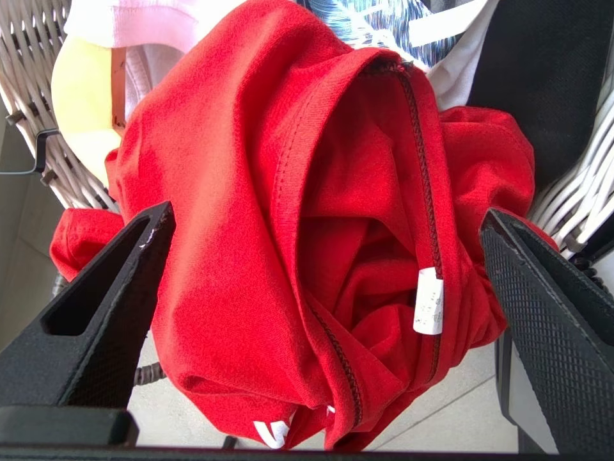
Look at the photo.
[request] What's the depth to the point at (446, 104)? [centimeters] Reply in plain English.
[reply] Depth: 20.4 cm.
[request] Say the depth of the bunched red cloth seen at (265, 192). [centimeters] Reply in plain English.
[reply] Approximately 15.2 cm.
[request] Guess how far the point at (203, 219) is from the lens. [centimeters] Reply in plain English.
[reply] It's 15.4 cm away.
